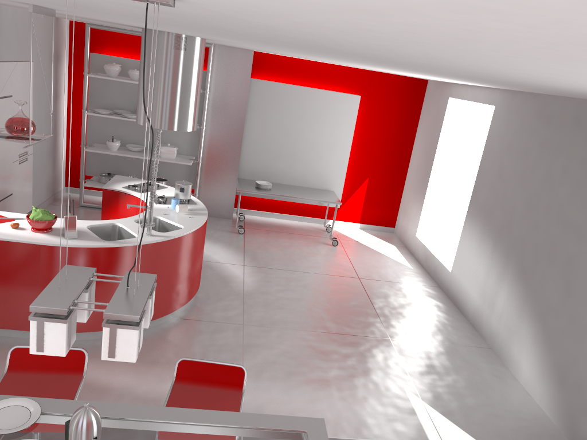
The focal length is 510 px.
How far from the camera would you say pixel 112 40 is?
24.7ft

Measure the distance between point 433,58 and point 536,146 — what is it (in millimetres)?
3335

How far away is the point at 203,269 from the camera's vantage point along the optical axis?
6.10 meters

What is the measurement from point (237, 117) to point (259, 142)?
519 mm

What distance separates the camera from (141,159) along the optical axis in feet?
25.5

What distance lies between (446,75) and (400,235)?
4581 millimetres

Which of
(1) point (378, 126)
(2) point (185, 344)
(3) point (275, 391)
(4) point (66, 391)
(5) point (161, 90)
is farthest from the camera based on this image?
(1) point (378, 126)

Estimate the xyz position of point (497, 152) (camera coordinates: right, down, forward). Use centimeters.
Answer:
(228, -76, 570)

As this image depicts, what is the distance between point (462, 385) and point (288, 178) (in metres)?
4.41

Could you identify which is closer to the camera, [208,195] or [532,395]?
[532,395]

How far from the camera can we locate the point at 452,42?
4.27 feet

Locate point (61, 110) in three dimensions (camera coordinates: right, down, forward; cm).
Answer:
(-343, -162, 752)

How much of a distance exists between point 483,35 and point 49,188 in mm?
7475

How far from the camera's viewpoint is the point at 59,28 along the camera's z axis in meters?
7.04

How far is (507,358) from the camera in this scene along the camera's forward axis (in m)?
5.01

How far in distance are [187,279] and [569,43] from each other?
4340 millimetres

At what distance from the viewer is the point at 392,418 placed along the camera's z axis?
13.0 ft

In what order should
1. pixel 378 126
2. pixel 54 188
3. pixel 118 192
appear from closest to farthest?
1. pixel 118 192
2. pixel 54 188
3. pixel 378 126

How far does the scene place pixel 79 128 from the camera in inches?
309

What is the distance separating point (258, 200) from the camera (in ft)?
27.7

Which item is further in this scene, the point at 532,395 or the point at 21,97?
the point at 21,97

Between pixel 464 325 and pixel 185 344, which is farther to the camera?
pixel 464 325

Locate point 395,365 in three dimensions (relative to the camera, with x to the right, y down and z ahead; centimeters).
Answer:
(94, 135, 470)
